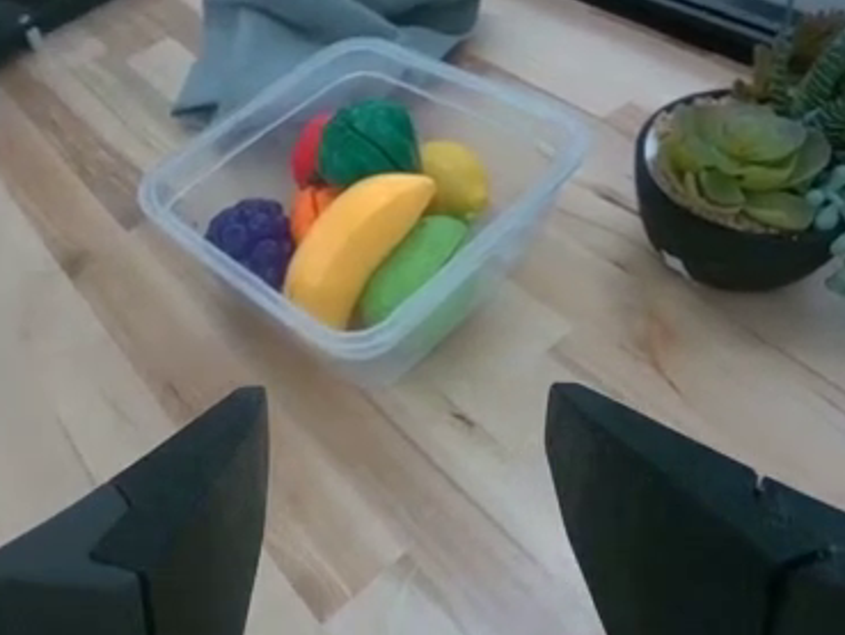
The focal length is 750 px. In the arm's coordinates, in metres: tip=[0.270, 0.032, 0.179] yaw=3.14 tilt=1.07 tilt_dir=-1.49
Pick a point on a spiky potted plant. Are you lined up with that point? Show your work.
Spiky potted plant: at (782, 177)
Where the gripper would land if lowered straight down: below the picture
Offset right in the picture ≈ 0.153 m
Offset up in the picture ≈ 0.171 m
Picture right, in the arm's axes = (cos(yaw), sin(yaw)) = (cos(3.14), sin(3.14)) = (-1.000, 0.002)
Picture up, in the arm's axes = (-sin(yaw), cos(yaw)) = (-0.002, -1.000)
Move = offset right × picture right + offset up × picture up = 0.153 × (-1.000, 0.002) + 0.171 × (-0.002, -1.000) = (-0.153, -0.171) m
Target = tip + move = (0.270, 0.032) + (-0.153, -0.171) = (0.117, -0.139) m
Length of the move = √((-0.153)² + (-0.171)²) = 0.229 m
Lined up (within 0.02 m)? 0.229 ≥ 0.02, so no
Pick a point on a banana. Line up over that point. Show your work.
Banana: at (374, 212)
Where the gripper would land if lowered straight down: below the picture
Offset right in the picture ≈ -0.015 m
Offset up in the picture ≈ 0.180 m
Picture right, in the arm's axes = (cos(yaw), sin(yaw)) = (cos(3.14), sin(3.14)) = (-1.000, 0.002)
Picture up, in the arm's axes = (-sin(yaw), cos(yaw)) = (-0.002, -1.000)
Move = offset right × picture right + offset up × picture up = -0.015 × (-1.000, 0.002) + 0.180 × (-0.002, -1.000) = (0.015, -0.180) m
Target = tip + move = (0.270, 0.032) + (0.015, -0.180) = (0.285, -0.148) m
Length of the move = √(0.015² + (-0.180)²) = 0.181 m
Lined up before moving (within 0.02 m)? 0.181 ≥ 0.02, so no
